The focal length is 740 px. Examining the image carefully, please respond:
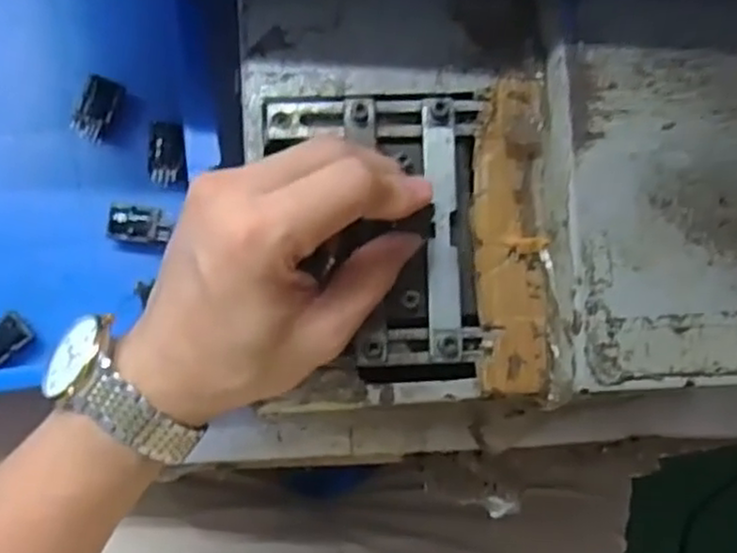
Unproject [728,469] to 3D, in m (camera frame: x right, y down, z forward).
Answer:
(0.379, 0.204, 0.758)

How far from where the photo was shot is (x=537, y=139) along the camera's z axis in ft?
1.140

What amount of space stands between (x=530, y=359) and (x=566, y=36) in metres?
0.146

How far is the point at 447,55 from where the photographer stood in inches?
13.99

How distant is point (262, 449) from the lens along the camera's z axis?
40.9 cm

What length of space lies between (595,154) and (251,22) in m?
0.168

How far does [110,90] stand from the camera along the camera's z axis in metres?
0.418

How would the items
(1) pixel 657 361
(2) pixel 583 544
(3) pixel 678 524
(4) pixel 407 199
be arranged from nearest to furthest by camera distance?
1. (4) pixel 407 199
2. (1) pixel 657 361
3. (2) pixel 583 544
4. (3) pixel 678 524

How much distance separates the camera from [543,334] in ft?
1.115

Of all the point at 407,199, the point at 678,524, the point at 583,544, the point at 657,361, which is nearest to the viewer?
the point at 407,199

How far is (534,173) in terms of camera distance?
349mm

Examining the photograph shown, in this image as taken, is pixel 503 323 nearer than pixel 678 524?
Yes

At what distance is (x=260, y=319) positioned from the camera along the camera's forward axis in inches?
10.81

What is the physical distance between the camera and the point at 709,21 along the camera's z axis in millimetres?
347

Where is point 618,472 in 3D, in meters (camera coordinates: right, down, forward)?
(0.149, 0.117, 0.429)

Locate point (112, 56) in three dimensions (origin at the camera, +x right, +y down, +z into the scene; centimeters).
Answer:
(-14.3, -12.1, 42.6)

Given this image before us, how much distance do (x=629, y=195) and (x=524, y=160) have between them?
1.96 inches

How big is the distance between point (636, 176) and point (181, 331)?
0.685ft

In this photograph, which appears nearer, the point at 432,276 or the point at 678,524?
the point at 432,276

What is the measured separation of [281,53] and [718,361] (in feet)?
0.797

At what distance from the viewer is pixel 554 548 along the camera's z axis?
1.628ft

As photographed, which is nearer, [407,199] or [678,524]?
[407,199]

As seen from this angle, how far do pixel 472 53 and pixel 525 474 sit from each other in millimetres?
232
